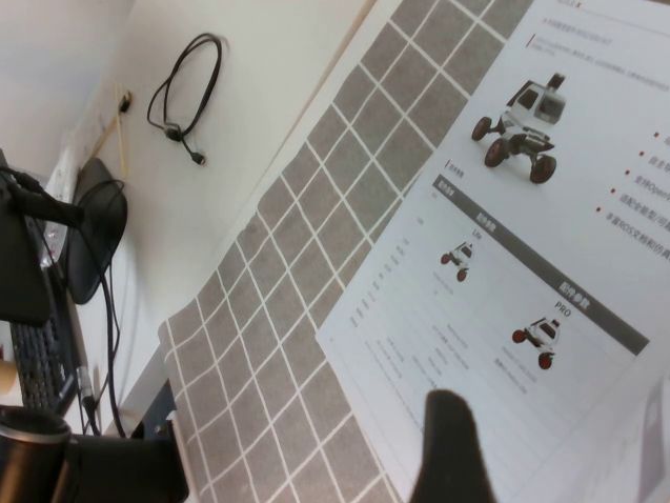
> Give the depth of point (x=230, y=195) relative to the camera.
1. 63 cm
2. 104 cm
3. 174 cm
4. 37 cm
1.
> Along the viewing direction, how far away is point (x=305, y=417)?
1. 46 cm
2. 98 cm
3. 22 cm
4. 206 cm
1.
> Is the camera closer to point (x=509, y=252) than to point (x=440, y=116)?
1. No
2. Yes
2.
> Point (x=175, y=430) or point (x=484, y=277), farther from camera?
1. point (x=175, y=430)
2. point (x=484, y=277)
1.
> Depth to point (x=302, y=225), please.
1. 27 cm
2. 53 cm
2.
